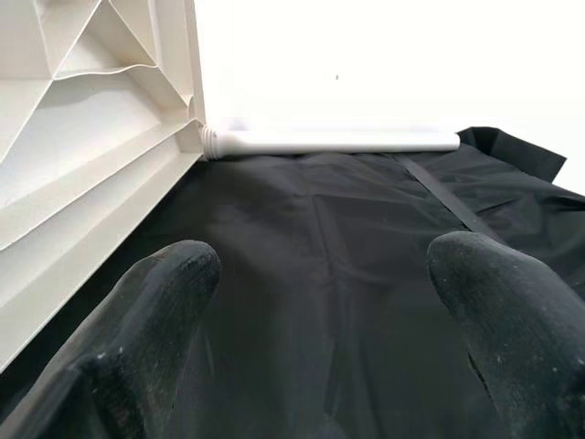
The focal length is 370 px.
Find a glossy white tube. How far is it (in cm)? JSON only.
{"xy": [226, 144], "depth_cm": 57.1}
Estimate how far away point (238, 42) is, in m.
0.57
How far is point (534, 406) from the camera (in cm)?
6.2
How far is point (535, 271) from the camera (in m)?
0.07
